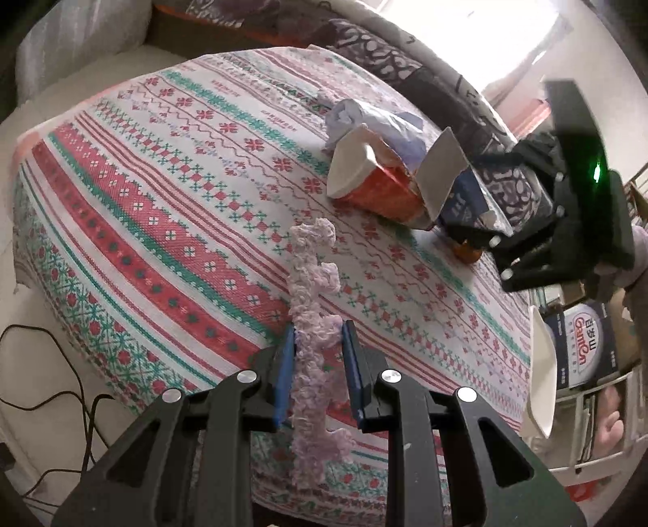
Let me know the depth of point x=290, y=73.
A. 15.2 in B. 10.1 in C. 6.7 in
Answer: B. 10.1 in
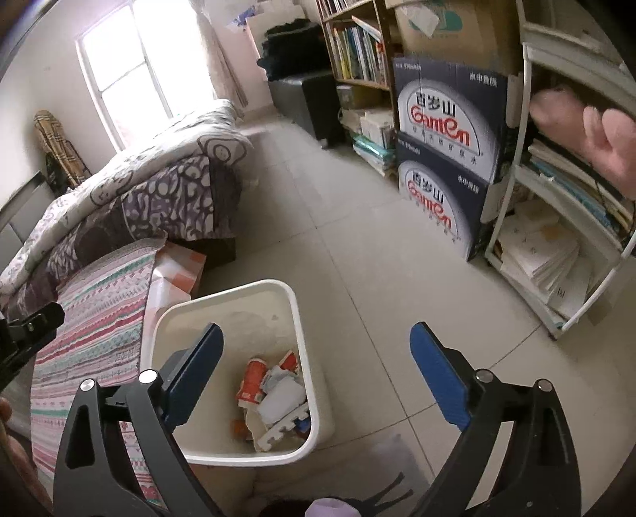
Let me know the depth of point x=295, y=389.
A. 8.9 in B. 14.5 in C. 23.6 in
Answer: B. 14.5 in
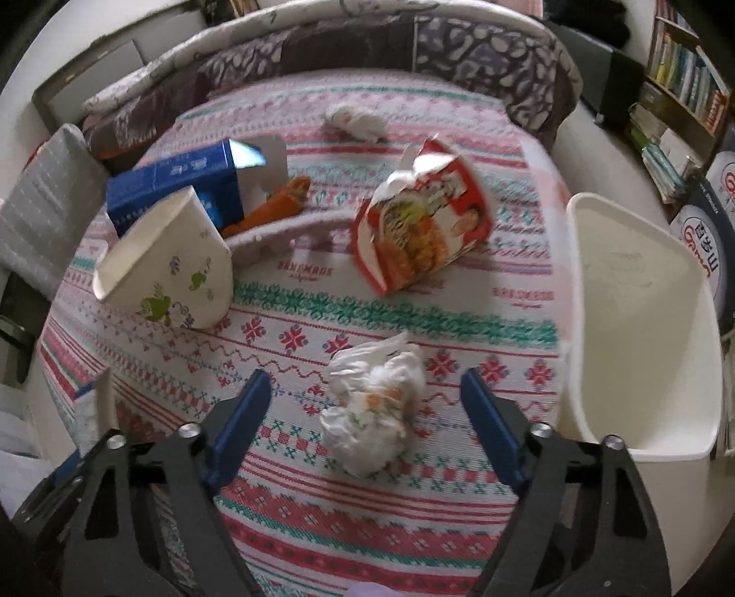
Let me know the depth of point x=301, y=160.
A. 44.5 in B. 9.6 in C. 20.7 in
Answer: B. 9.6 in
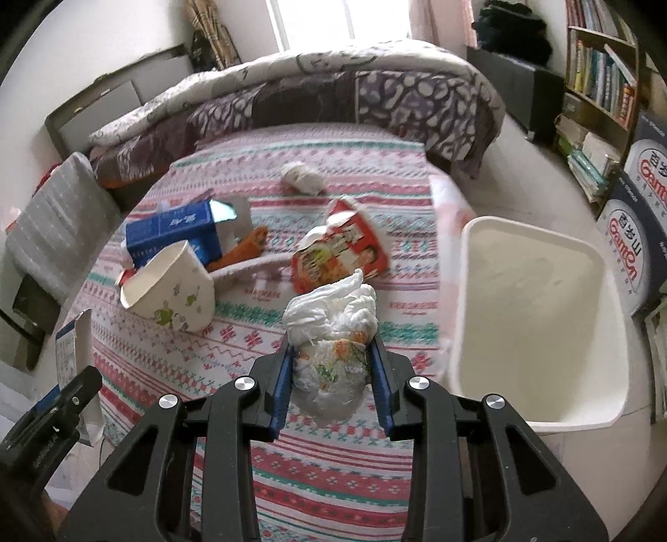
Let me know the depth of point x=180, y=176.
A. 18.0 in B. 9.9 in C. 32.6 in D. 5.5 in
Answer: A. 18.0 in
